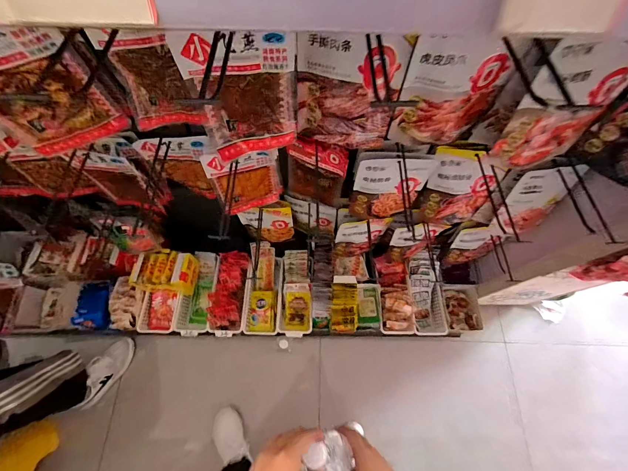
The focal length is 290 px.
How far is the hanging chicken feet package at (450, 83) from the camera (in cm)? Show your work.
Endpoints: (388, 138), (500, 38)
Actual span ≈ 24.8 cm
Span in the image = √((500 - 388)² + (138 - 38)²) = 150 px
Depth = focal length × actual span / span in the image = 290 × 24.8 / 150 = 47.9 cm
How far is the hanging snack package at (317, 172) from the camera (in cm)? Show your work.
Endpoints: (286, 151), (348, 164)
Actual span ≈ 16.3 cm
Span in the image = √((348 - 286)² + (164 - 151)²) = 63 px
Depth = focal length × actual span / span in the image = 290 × 16.3 / 63 = 75.0 cm
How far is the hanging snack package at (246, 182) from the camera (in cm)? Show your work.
Endpoints: (200, 162), (278, 162)
Actual span ≈ 20.2 cm
Span in the image = 278 - 200 = 78 px
Depth = focal length × actual span / span in the image = 290 × 20.2 / 78 = 75.1 cm
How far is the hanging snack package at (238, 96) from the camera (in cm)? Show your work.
Endpoints: (227, 31), (227, 162)
Actual span ≈ 19.7 cm
Span in the image = 162 - 31 = 131 px
Depth = focal length × actual span / span in the image = 290 × 19.7 / 131 = 43.6 cm
